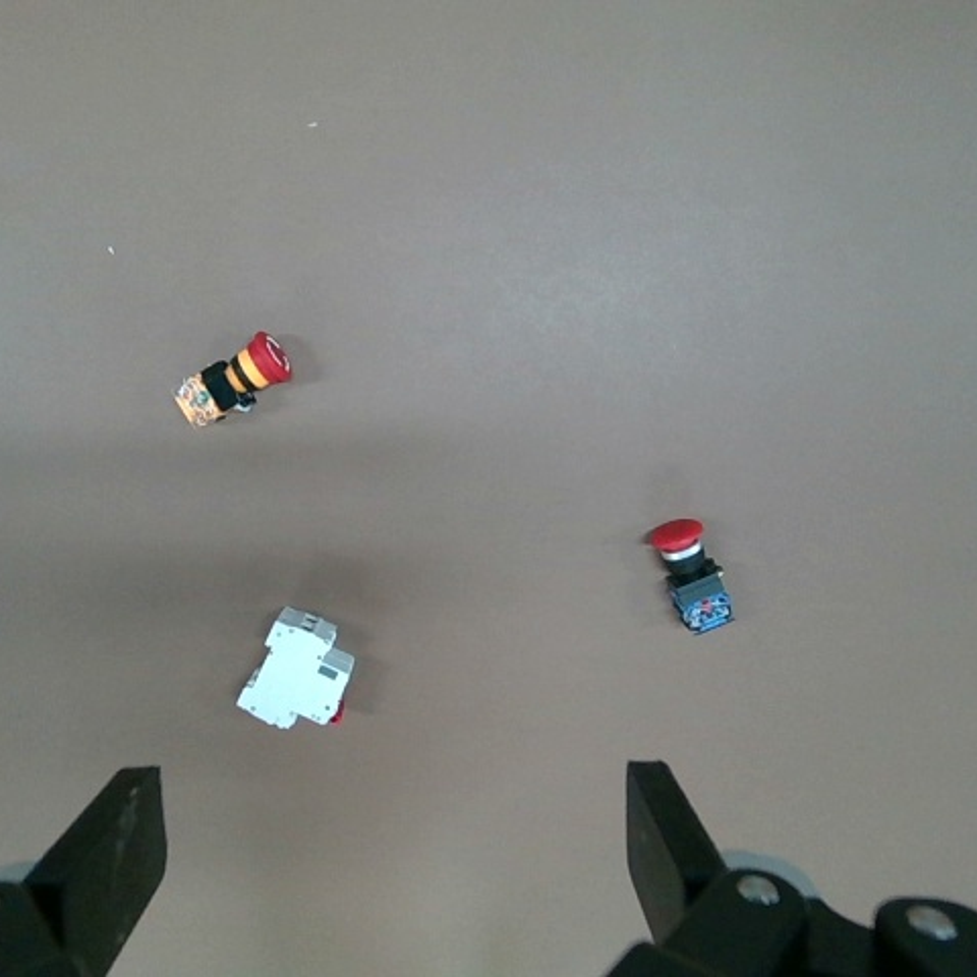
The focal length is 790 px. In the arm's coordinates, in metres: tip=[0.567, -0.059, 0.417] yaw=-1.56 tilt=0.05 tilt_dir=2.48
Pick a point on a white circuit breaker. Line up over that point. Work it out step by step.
White circuit breaker: at (294, 672)
Where the gripper would land: (444, 484)
Offset right in the image ~ -0.108 m
Offset up in the image ~ -0.132 m
Image right, in the arm's axes = (cos(yaw), sin(yaw)) = (cos(-1.56), sin(-1.56)) = (0.011, -1.000)
Image up, in the arm's axes = (-sin(yaw), cos(yaw)) = (1.000, 0.011)
Move = offset right * image right + offset up * image up = -0.108 * (0.011, -1.000) + (-0.132) * (1.000, 0.011) = (-0.133, 0.107) m
New position = tip + move = (0.567, -0.059) + (-0.133, 0.107) = (0.434, 0.048) m
Length of the move = sqrt((-0.133)**2 + 0.107**2) = 0.171 m
Already lined up (within 0.02 m)? 0.171 >= 0.02, so no
